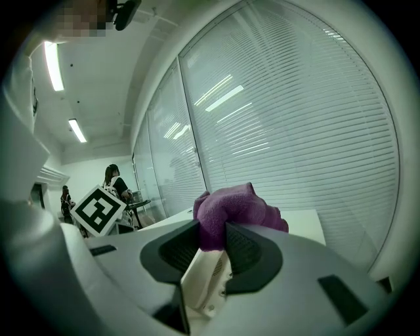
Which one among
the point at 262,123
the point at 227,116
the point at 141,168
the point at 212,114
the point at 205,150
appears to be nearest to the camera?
the point at 262,123

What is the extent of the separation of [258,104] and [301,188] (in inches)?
16.95

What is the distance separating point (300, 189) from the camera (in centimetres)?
33.7

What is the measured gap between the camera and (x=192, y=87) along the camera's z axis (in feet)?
2.19

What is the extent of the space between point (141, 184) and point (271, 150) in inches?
130.71

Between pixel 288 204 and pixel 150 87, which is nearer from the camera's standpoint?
pixel 288 204

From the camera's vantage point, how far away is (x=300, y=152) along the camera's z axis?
0.32 metres

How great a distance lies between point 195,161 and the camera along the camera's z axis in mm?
748

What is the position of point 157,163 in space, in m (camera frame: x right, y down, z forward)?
(-0.791, -0.097, 1.361)

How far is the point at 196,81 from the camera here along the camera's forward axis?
25.02 inches

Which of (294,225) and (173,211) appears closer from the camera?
(294,225)

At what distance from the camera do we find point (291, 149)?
1.125 feet

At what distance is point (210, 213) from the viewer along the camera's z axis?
3.72 inches

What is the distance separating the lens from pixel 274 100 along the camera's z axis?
13.64 inches

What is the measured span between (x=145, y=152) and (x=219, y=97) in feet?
5.84

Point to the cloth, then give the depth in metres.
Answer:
(234, 206), 0.096 metres

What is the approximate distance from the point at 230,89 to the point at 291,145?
1.444ft

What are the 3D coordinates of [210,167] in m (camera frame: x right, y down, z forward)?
(0.003, -0.017, 0.673)
